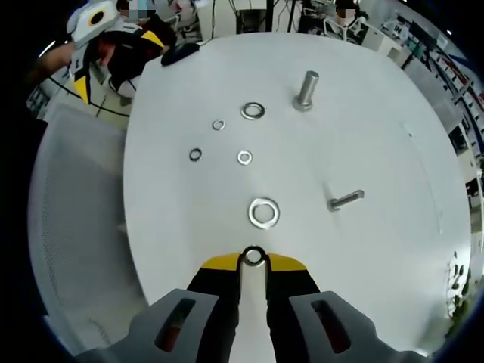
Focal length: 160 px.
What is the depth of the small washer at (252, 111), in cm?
23.0
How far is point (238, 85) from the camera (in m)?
0.241
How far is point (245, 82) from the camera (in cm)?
24.3
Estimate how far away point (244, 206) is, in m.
0.178
